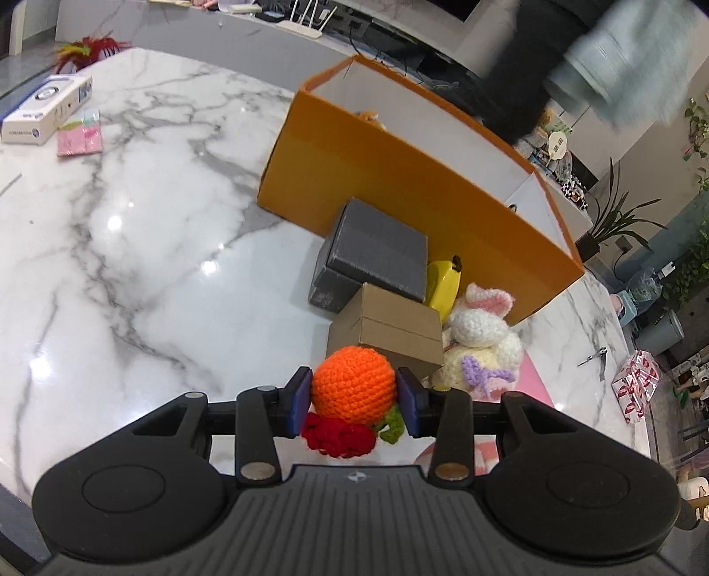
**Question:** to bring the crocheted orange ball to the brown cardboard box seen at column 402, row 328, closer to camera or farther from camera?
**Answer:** farther

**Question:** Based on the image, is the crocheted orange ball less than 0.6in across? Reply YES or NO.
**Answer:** NO

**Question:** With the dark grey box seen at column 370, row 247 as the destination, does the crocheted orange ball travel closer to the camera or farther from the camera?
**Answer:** farther

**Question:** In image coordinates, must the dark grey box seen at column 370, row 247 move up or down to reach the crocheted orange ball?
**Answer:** down

